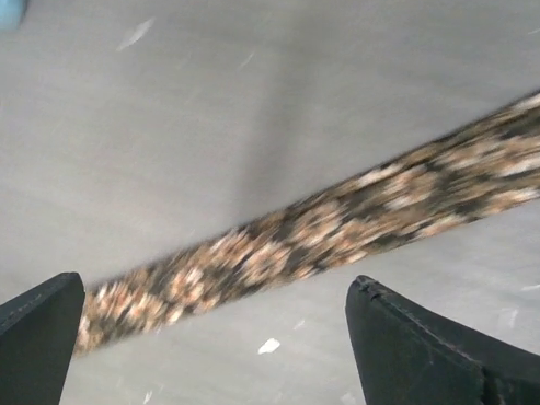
[request] how far away is pixel (274, 32) from the camera in this shot
[cm] Answer in a sentence.
[reply] The depth of pixel (274, 32) is 32 cm.
[request] How far from the camera would you say pixel (199, 275) is in cm? Answer in a sentence.
[reply] The distance between the lens and pixel (199, 275) is 34 cm.
[request] Quick one: depth of pixel (382, 235) in cm? Answer in a sentence.
[reply] Measured from the camera, pixel (382, 235) is 32 cm away.
[request] is the camera less than 15 cm away from pixel (278, 291)
(yes/no)
[reply] No
[request] how far away is pixel (382, 235) from pixel (136, 89)
[cm] Answer in a sentence.
[reply] Taking depth into account, pixel (136, 89) and pixel (382, 235) are 20 cm apart.
